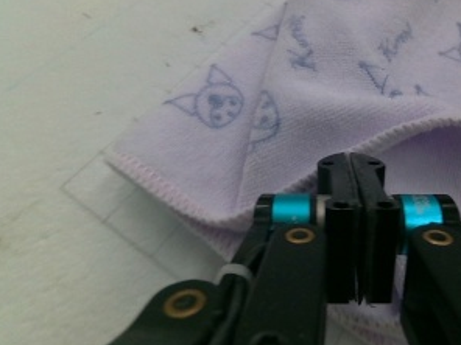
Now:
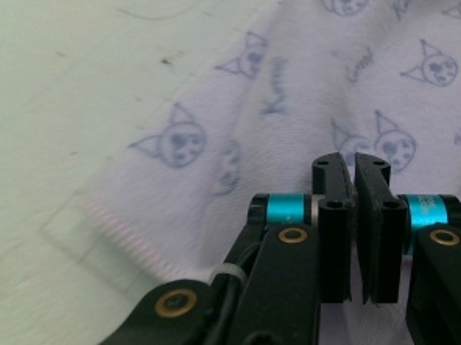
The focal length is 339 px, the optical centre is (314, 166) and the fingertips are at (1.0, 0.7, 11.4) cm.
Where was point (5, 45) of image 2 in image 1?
[28, 3]
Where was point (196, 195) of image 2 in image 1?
[233, 157]
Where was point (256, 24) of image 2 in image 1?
[288, 0]
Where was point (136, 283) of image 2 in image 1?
[163, 248]
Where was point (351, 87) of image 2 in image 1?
[391, 59]
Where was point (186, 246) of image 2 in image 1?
[222, 206]
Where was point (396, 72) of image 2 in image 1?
[434, 51]
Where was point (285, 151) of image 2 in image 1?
[324, 117]
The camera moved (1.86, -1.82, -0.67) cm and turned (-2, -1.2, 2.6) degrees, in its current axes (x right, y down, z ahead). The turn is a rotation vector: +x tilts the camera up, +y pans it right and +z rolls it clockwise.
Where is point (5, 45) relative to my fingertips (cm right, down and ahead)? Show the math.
Match in image 1: (28, 3)
Lens distortion: small
Without the rotation = (28, 3) rotated by (2, 1.2, -2.6) degrees = (28, 4)
Parallax in y = 4 - 45 = -41 px
Pixels from centre = 4 - 166 = -162 px
Depth = (focal length · move down - pixels from centre · move ahead) / parallax = (339 · (-1.82) - (-162) · (-0.67)) / (-41) = (-616.98 - 108.54) / (-41) = -725.52 / (-41) = 17.7 cm
Right of the camera ≈ -16.3 cm
Down from the camera ≈ -6.4 cm
Offset = (right, down, depth) - fingertips = (-16.3, -6.4, 17.7) - (1.0, 0.7, 11.4) = (-17.3, -7.1, 6.3) cm
Is that point where the fingertips would close? no
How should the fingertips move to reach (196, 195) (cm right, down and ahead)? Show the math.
Match in image 1: (233, 157)
Lens distortion: small
Without the rotation = (233, 157) rotated by (2, 1.2, -2.6) degrees = (240, 149)
Parallax in y = 149 - 195 = -46 px
Pixels from centre = 149 - 166 = -17 px
Depth = (focal length · move down - pixels from centre · move ahead) / parallax = (339 · (-1.82) - (-17) · (-0.67)) / (-46) = (-616.98 - 11.39) / (-46) = -628.37 / (-46) = 13.7 cm
Right of the camera = (x - centre x) · depth / focal length = (196 - 314) · 13.7 / 339 = -4.8 cm
Down from the camera = (y - centre y) · depth / focal length = (195 - 166) · 13.7 / 339 = 1.2 cm
Offset = (right, down, depth) - fingertips = (-4.8, 1.2, 13.7) - (1.0, 0.7, 11.4) = (-5.8, 0.5, 2.3) cm
Is that point where the fingertips would close? no
